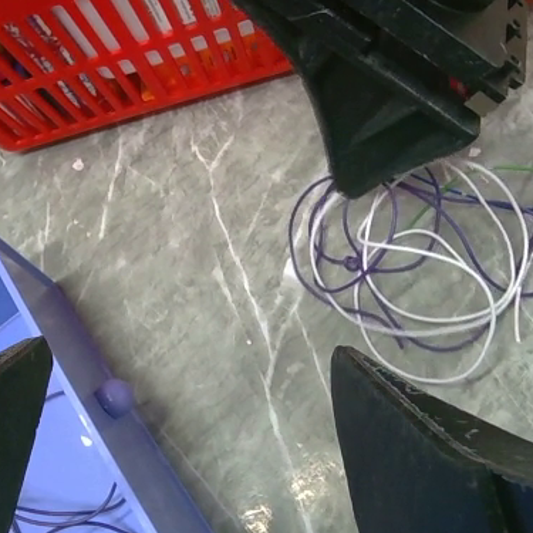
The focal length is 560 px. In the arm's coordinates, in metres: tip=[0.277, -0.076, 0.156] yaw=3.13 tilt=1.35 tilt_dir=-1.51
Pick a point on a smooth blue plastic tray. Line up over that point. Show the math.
Smooth blue plastic tray: pixel (112, 472)
Going straight down, the gripper lands at: (289, 452)
Gap right in the image: about -0.057 m
Gap up in the image: about -0.019 m
Image right, in the arm's axes = (cos(yaw), sin(yaw)) = (cos(3.13), sin(3.13)) = (-1.000, 0.012)
Image up, in the arm's axes = (-sin(yaw), cos(yaw)) = (-0.012, -1.000)
Move = gap right * image right + gap up * image up = -0.057 * (-1.000, 0.012) + (-0.019) * (-0.012, -1.000) = (0.057, 0.018) m
Target = tip + move = (0.277, -0.076) + (0.057, 0.018) = (0.334, -0.058) m
Length of the move = sqrt(0.057^2 + 0.018^2) = 0.060 m
Already lined up (within 0.02 m)? 0.060 >= 0.02, so no
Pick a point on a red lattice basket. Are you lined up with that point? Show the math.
Red lattice basket: pixel (41, 60)
Going straight down, the gripper lands at: (289, 452)
Gap right in the image: about -0.124 m
Gap up in the image: about 0.222 m
Image right, in the arm's axes = (cos(yaw), sin(yaw)) = (cos(3.13), sin(3.13)) = (-1.000, 0.012)
Image up, in the arm's axes = (-sin(yaw), cos(yaw)) = (-0.012, -1.000)
Move = gap right * image right + gap up * image up = -0.124 * (-1.000, 0.012) + 0.222 * (-0.012, -1.000) = (0.121, -0.223) m
Target = tip + move = (0.277, -0.076) + (0.121, -0.223) = (0.398, -0.299) m
Length of the move = sqrt(0.121^2 + (-0.223)^2) = 0.254 m
Lined up (within 0.02 m)? 0.254 >= 0.02, so no
